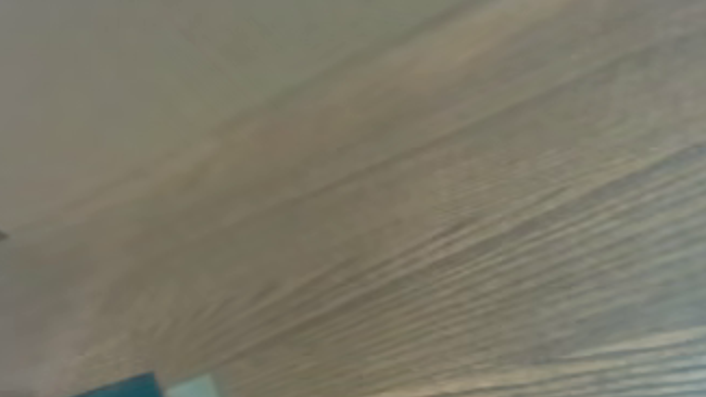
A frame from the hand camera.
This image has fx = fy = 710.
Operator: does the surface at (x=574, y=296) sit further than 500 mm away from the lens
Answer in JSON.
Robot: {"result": false}
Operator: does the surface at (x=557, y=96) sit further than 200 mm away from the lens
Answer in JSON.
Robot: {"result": true}
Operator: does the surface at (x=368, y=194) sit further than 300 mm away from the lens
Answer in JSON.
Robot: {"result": true}
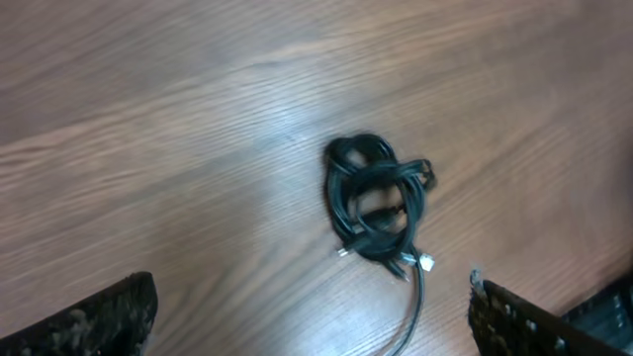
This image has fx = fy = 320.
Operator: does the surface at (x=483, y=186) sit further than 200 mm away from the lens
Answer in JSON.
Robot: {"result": true}
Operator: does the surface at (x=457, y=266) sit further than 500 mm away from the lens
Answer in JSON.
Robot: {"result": false}
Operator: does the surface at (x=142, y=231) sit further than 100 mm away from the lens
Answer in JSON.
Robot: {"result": true}
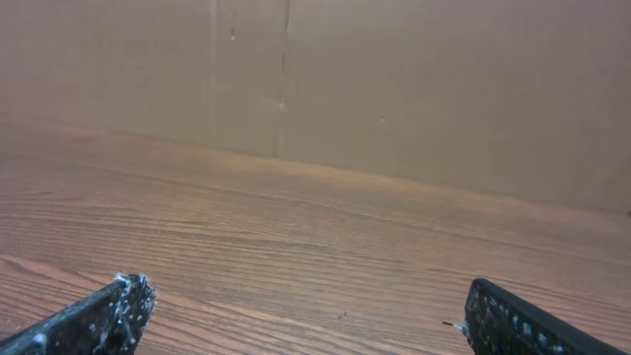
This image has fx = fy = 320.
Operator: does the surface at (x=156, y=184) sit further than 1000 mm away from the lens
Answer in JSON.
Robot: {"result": false}
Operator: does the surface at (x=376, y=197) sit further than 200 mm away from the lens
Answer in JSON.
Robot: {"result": true}
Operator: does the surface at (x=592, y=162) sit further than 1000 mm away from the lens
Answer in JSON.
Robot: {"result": false}
